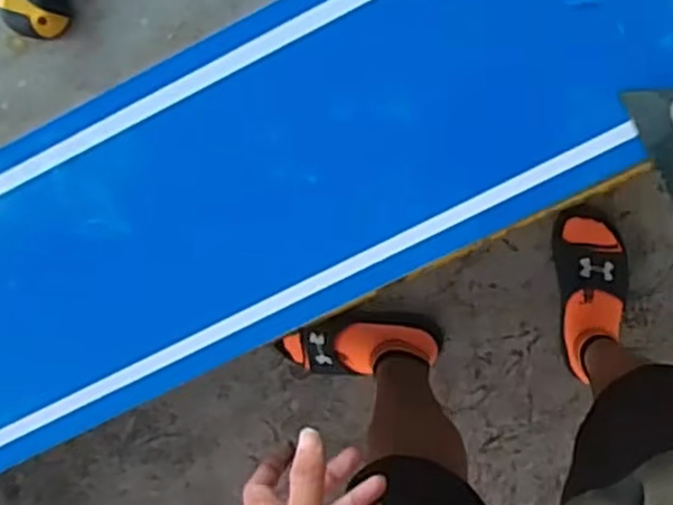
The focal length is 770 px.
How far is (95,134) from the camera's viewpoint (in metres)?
0.554

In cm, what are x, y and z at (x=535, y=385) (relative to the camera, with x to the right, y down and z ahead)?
(34.1, 22.0, 128.6)

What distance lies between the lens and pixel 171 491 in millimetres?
1453

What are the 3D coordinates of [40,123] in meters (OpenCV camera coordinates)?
(-0.197, -0.091, 0.556)

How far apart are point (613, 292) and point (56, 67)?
0.900 metres

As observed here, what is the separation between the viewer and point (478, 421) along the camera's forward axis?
1.316m

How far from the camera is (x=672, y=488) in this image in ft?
1.916

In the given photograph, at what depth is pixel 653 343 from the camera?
4.043 feet

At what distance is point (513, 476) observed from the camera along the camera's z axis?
1.315m

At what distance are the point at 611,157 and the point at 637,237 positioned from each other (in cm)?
78.5

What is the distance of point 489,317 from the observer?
1.282 meters

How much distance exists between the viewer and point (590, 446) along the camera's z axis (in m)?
0.757

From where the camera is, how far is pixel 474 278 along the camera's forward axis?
1274 mm

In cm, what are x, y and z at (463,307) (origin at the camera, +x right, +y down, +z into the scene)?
(21.8, 8.8, 128.4)
